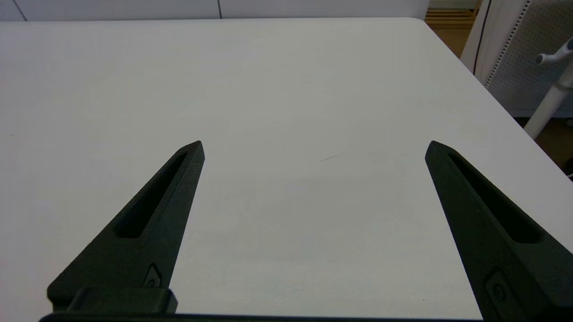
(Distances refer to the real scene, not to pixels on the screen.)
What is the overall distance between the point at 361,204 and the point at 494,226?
21.2 centimetres

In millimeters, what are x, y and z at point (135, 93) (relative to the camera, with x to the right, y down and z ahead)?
(-226, -103, 428)

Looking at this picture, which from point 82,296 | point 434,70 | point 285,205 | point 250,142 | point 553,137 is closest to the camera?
point 82,296

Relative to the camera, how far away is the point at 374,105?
405mm

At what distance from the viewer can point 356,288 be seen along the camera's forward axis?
24.4 centimetres

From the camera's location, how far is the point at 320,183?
315 millimetres

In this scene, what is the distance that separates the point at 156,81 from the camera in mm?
450

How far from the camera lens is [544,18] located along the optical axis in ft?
3.179

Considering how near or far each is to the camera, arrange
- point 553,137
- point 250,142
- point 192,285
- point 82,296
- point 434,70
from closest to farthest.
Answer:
point 82,296
point 192,285
point 250,142
point 434,70
point 553,137

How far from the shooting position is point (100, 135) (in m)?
0.368

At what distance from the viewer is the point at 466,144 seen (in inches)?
13.88

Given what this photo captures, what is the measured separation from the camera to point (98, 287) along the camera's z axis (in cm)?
6.8

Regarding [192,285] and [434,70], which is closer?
[192,285]

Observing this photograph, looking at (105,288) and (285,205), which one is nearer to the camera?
(105,288)

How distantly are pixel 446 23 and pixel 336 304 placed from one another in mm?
2262

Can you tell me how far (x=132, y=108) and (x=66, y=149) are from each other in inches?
3.77

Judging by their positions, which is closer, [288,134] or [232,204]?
[232,204]

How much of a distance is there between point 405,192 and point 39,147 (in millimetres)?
440

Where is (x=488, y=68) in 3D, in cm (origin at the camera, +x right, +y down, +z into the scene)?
(80.1, -37.5, 114.2)

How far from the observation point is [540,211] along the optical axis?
0.288 metres

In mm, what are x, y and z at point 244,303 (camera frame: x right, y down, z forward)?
(-35, 116, 238)

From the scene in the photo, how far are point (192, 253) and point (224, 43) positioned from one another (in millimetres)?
408

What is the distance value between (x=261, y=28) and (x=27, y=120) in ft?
1.350
